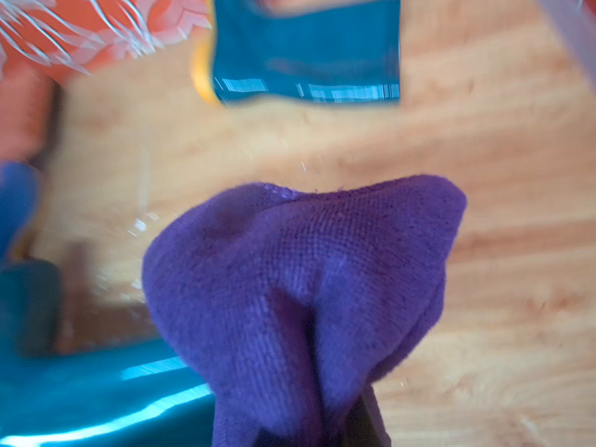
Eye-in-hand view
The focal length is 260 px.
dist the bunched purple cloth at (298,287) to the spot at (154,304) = 4.1 centimetres
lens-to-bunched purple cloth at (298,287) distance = 7.0 centimetres
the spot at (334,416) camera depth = 6.5 centimetres
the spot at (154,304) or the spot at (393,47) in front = The spot at (154,304)
